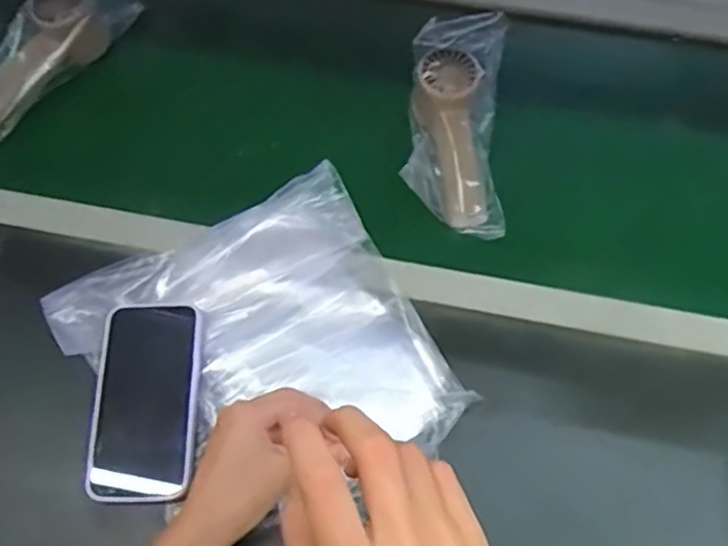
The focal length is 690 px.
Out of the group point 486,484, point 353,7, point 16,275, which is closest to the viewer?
point 486,484

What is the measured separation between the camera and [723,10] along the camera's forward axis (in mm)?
736

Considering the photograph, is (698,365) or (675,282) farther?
(675,282)

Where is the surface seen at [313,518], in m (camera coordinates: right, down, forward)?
(-0.019, 0.091, 0.255)

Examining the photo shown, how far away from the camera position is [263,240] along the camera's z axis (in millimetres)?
560

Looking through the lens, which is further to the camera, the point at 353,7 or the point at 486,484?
the point at 353,7

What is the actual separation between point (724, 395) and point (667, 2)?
1.448 ft

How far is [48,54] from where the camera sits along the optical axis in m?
0.607

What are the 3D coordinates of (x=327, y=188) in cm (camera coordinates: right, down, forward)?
(-3.0, -6.8, 56.0)

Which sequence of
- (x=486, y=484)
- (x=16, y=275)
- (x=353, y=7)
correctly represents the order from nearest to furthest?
(x=486, y=484), (x=16, y=275), (x=353, y=7)

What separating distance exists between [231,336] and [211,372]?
0.032m

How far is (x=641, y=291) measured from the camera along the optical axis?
1.891 ft

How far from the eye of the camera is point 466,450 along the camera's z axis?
0.516 metres

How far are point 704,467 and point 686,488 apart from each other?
0.022m

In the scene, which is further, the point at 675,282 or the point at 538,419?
the point at 675,282

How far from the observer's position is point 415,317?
0.552 m

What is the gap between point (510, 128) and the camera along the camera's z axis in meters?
0.613

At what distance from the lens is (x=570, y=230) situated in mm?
569

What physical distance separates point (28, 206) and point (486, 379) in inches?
15.89

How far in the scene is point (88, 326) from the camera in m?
0.534

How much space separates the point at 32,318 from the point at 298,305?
0.222 metres

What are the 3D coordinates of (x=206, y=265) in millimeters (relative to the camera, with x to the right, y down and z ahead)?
(-127, -6, 561)
